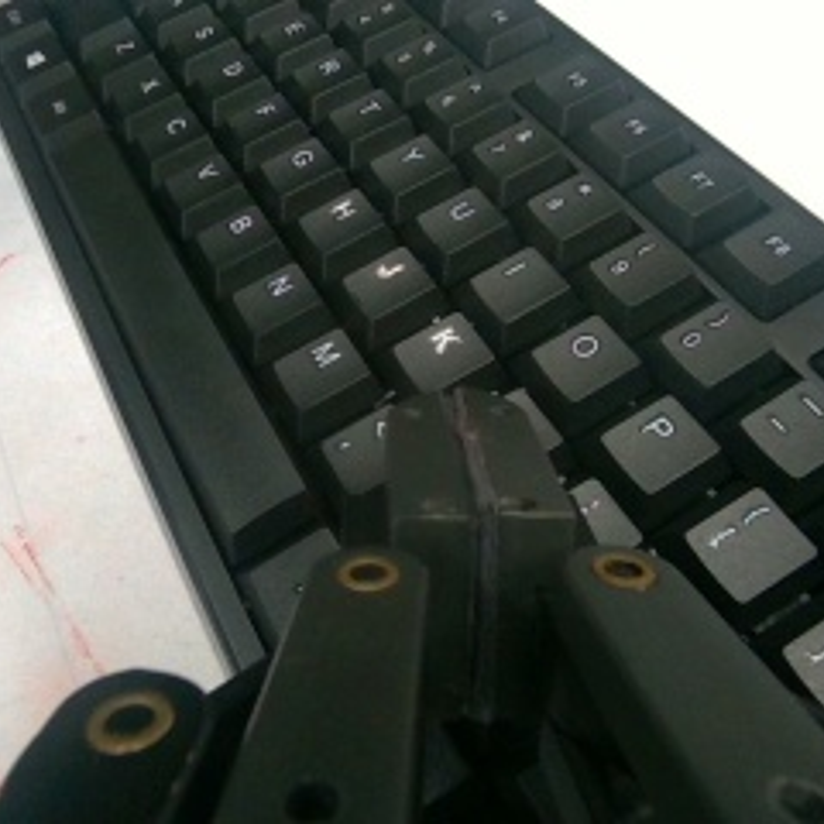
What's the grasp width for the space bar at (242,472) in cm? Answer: 1.6 cm
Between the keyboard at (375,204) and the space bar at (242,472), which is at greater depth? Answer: the keyboard
